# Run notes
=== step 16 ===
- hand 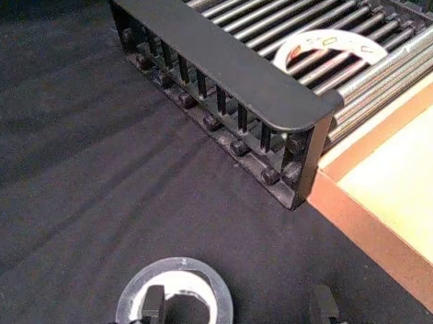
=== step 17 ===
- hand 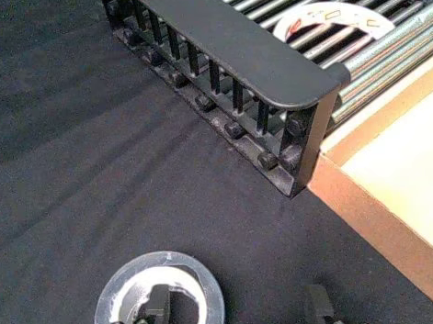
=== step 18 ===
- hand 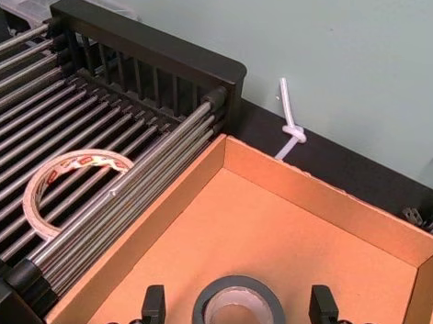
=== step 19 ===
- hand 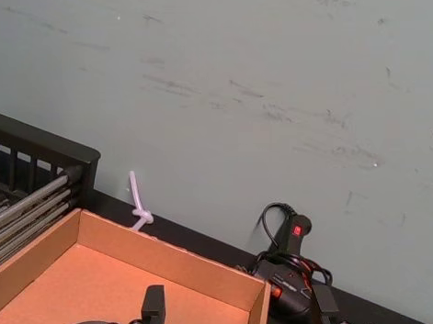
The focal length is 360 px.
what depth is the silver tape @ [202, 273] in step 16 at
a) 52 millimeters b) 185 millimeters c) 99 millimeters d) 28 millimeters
b) 185 millimeters
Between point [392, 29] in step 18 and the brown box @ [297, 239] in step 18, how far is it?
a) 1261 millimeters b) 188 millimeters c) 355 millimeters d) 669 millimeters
b) 188 millimeters
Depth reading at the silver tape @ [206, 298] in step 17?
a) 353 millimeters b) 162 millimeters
b) 162 millimeters
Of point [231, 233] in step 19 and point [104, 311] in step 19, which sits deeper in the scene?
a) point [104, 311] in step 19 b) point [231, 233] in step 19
b) point [231, 233] in step 19
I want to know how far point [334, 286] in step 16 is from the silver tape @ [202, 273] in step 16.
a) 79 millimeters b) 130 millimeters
a) 79 millimeters
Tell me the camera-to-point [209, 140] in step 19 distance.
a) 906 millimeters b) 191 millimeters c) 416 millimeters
c) 416 millimeters
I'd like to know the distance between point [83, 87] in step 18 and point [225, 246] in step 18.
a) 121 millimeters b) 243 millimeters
b) 243 millimeters
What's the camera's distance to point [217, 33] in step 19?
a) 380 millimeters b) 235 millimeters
a) 380 millimeters
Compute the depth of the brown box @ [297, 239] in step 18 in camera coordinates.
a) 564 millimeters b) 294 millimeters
b) 294 millimeters
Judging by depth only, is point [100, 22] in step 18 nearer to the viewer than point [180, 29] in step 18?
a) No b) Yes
b) Yes
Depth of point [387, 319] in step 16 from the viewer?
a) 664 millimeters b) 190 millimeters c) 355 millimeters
b) 190 millimeters
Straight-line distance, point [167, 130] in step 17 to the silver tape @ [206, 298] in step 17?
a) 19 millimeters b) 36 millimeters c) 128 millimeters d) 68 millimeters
c) 128 millimeters
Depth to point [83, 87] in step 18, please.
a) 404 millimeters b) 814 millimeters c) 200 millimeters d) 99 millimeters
a) 404 millimeters
